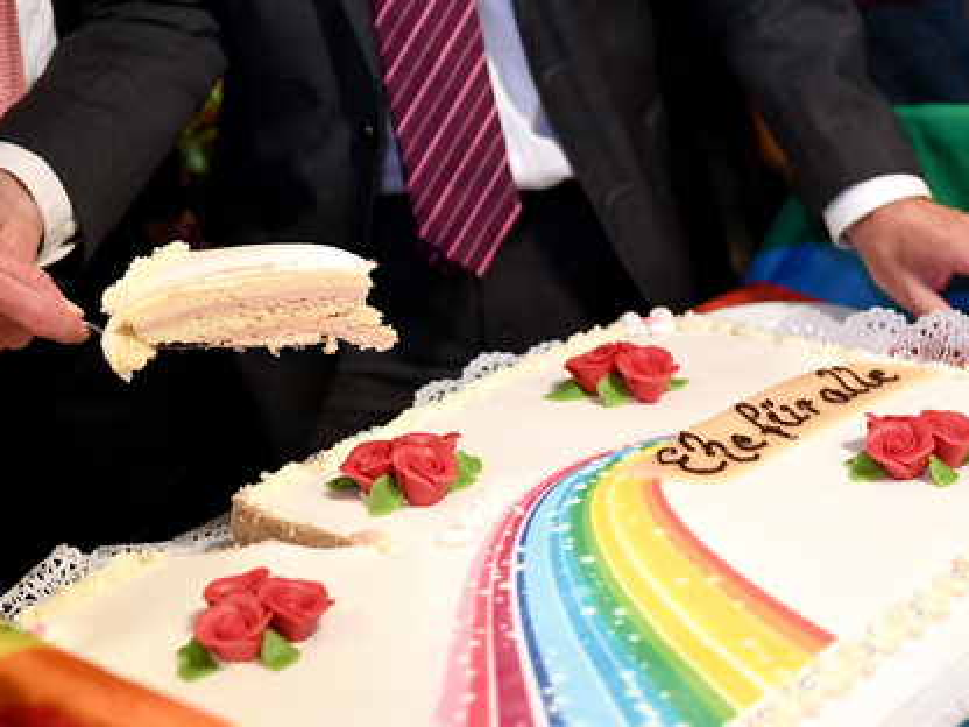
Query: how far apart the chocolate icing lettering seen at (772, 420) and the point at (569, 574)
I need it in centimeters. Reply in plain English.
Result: Best guess: 18.7 cm.
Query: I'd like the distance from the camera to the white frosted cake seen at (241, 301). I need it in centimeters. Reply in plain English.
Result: 90.9 cm from the camera.
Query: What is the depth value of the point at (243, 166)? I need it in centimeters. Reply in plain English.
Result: The depth is 122.4 cm.
